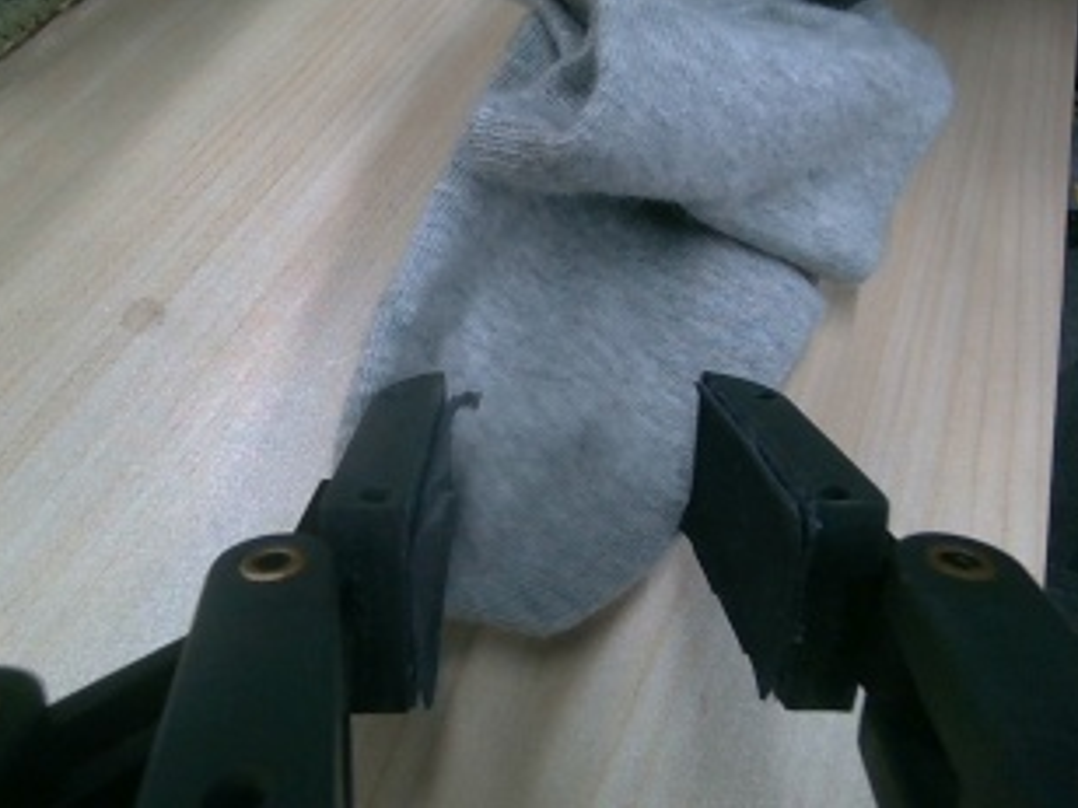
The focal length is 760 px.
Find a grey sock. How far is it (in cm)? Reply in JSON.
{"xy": [708, 117], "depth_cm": 9.6}
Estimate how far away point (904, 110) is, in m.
0.120
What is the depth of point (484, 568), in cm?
9.2
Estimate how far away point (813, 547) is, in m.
0.068
